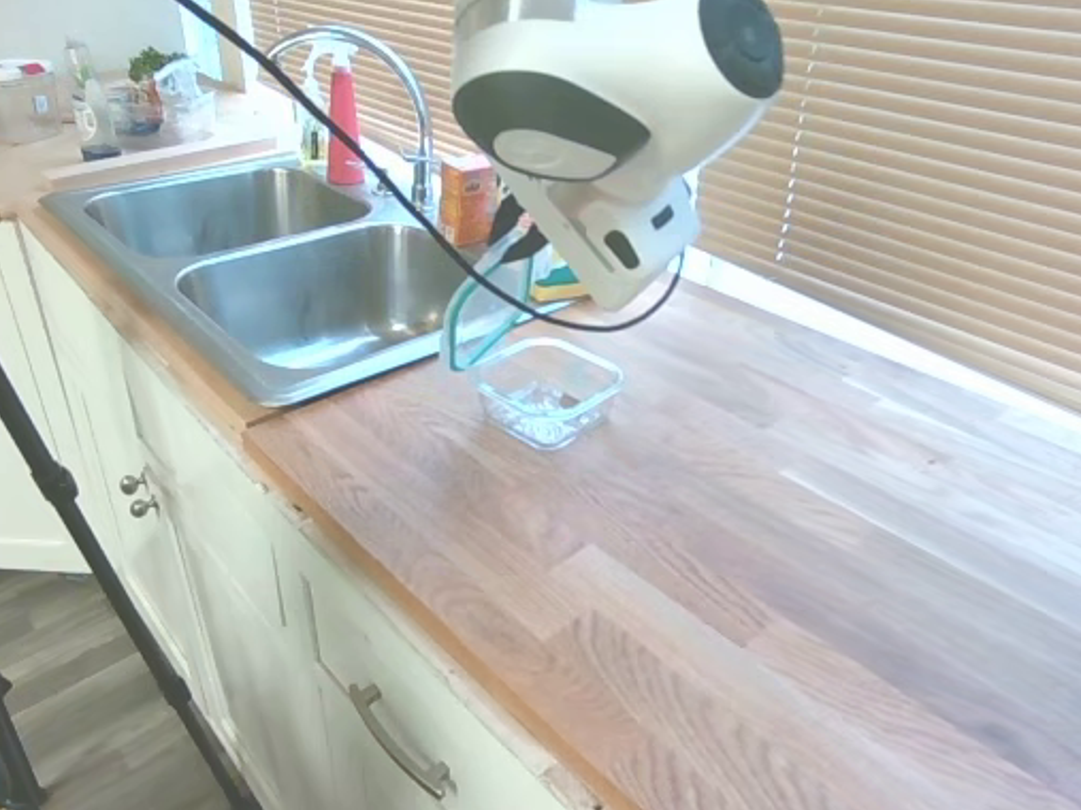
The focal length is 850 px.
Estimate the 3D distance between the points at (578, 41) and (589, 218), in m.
0.16
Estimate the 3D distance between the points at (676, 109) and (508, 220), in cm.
26.1
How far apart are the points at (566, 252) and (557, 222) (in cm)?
2.6
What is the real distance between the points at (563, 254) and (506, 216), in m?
0.07
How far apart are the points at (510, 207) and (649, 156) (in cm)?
20.5
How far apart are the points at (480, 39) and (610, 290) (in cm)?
24.6
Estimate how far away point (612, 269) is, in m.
0.63
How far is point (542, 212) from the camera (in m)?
0.65
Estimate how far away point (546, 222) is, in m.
0.65
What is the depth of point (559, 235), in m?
0.65
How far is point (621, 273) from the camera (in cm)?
60.5
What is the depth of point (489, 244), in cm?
74.4
